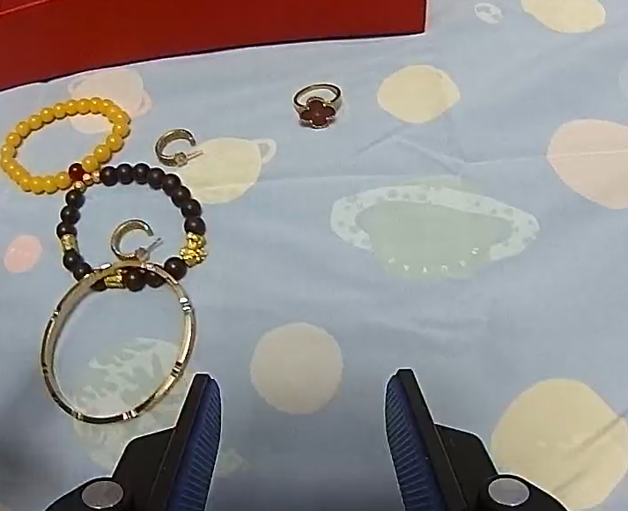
In camera coordinates, pixel [521, 334] has a depth of 16.9 cm.
Pixel [161, 236] sits 20.4 cm from the camera.
distance from pixel [44, 7] to pixel [489, 177] is roughly 21.4 cm
Pixel [235, 371] is at a depth of 17.6 cm.
The z-distance from the camera to pixel [489, 177] is 19.9 cm.
The depth of pixel [44, 7] is 21.8 cm.
Measured from the camera, pixel [442, 407] is 16.1 cm away.
